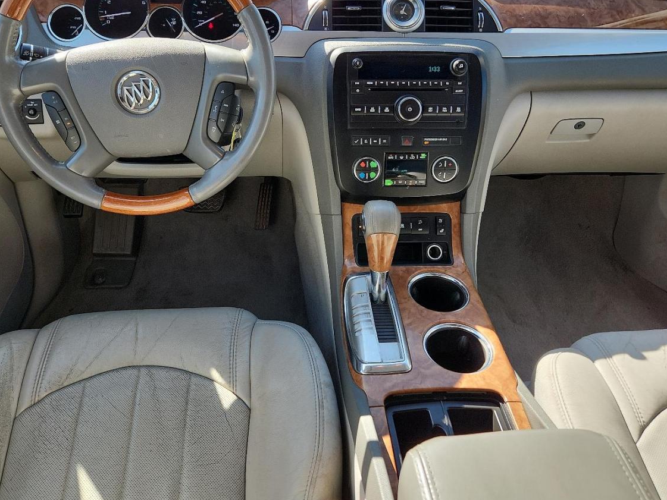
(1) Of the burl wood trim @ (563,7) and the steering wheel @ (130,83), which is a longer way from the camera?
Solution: The burl wood trim is further away.
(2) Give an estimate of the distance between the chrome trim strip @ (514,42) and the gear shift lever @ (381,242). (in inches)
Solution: Straight line: 16.3 in.
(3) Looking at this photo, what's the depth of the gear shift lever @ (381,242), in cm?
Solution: It's about 96.1 cm away.
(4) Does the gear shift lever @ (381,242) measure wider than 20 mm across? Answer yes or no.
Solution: yes
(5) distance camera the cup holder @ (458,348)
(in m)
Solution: 0.999 m, roughly.
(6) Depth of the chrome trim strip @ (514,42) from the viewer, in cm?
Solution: That's 112.6 cm.
